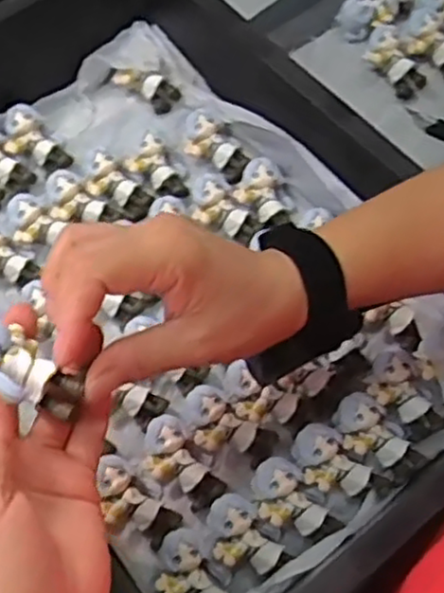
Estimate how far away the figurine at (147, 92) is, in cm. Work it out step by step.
Endpoints: (113, 70), (171, 111)
True size ≈ 5.7 cm
Apparent size = √((171 - 113)² + (111 - 70)²) = 71 px
Focal length ≈ 690 px
Distance from the camera = focal length · true size / apparent size = 690 · 5.7 / 71 = 55.4 cm
